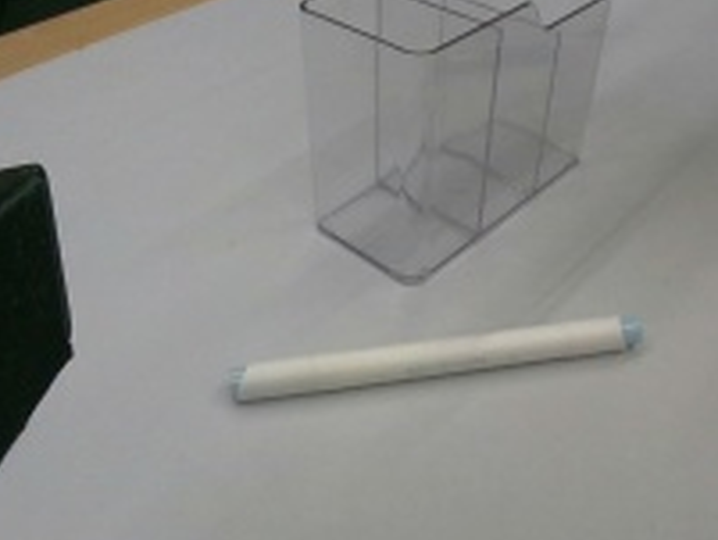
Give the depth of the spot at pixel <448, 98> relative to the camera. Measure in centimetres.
In this image, the depth of the spot at pixel <448, 98> is roughly 26.2 centimetres.
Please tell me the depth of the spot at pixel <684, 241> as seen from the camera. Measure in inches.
The spot at pixel <684, 241> sits 12.8 inches from the camera.
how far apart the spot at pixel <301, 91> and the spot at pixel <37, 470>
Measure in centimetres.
Between the spot at pixel <301, 91> and the spot at pixel <37, 470>, the distance is 25.0 centimetres.
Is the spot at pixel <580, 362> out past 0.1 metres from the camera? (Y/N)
Y
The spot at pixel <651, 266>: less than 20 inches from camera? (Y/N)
Y
